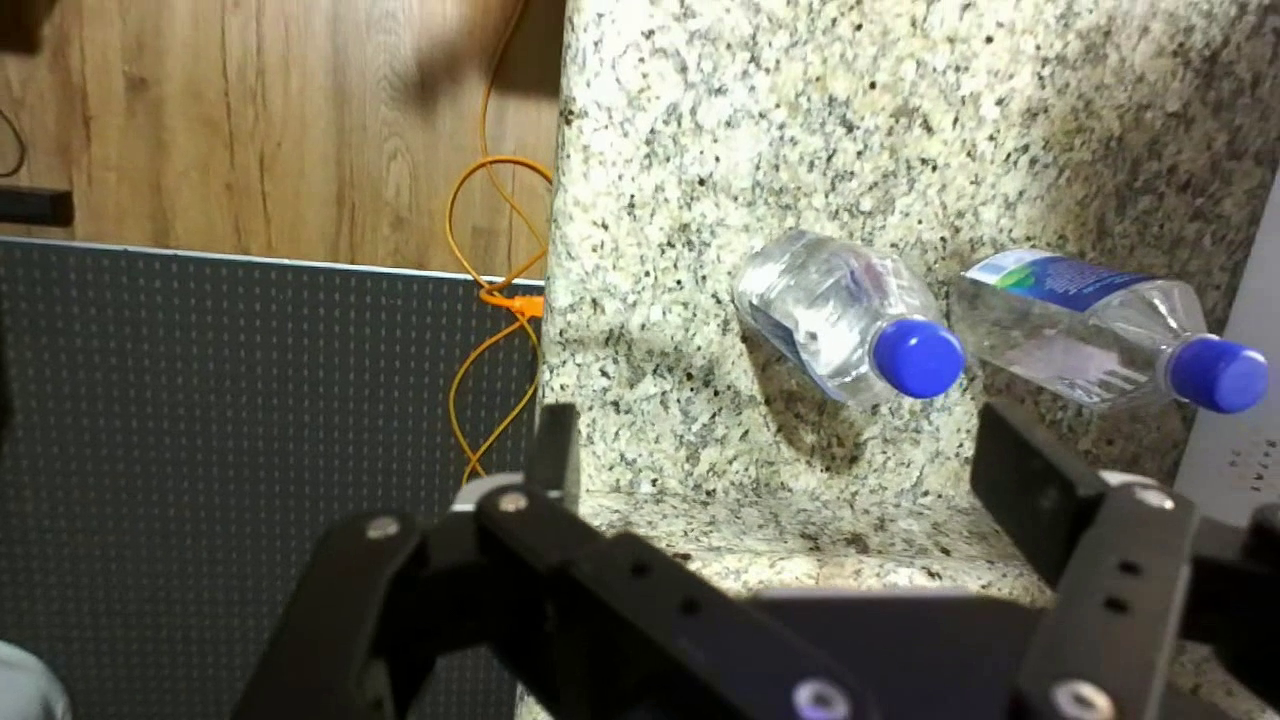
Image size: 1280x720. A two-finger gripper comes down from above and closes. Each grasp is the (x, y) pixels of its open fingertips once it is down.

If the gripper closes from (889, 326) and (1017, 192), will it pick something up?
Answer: No

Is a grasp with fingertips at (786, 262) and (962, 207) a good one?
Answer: No

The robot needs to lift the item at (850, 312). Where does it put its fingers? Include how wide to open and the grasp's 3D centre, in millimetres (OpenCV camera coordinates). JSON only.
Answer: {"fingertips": [[823, 400], [952, 278]], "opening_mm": 74, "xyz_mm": [104, -9, 314]}

